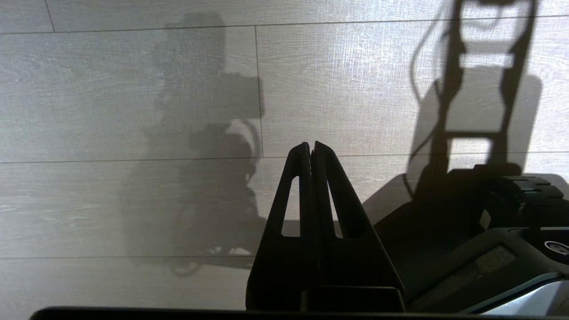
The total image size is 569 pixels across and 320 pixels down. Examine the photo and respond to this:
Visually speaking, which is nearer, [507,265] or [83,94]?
[507,265]

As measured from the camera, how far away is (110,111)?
443 mm

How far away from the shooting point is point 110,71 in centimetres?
42.1

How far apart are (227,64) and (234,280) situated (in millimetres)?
399

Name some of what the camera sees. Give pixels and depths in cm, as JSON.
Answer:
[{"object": "floor", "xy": [111, 89], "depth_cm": 43.1}]

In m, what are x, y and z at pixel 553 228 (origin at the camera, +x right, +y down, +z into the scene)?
(0.293, 0.074, 0.319)

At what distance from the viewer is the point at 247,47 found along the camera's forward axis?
406mm

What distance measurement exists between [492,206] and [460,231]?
10.5 cm

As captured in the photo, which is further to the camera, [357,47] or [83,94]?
[83,94]

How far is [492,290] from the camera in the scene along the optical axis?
27.0 cm

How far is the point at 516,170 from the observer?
465 millimetres

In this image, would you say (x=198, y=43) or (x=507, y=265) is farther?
(x=198, y=43)

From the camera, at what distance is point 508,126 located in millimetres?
439

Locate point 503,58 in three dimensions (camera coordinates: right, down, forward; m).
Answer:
(0.302, -0.145, 0.404)

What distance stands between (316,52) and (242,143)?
0.569 ft

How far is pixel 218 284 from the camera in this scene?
56.8cm

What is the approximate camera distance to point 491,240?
1.021 ft

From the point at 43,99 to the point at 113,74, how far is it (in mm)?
124
